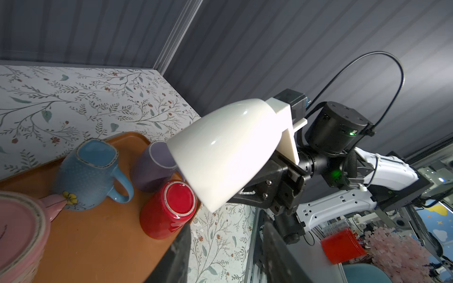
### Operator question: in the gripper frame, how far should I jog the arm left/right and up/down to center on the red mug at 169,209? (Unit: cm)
left: 10.2, down: 14.6

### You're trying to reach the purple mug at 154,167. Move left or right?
left

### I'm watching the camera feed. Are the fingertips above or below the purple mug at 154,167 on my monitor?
below

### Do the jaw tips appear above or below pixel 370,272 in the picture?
above

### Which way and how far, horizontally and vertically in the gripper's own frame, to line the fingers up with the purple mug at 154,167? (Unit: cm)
left: 14.6, down: 10.6

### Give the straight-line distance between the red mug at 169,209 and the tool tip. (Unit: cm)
23.1

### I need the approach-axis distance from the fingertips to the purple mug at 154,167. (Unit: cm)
21.4

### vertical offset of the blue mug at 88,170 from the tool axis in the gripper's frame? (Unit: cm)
down: 5.0

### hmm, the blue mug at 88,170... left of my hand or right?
left

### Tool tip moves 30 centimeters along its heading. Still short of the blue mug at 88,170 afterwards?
no

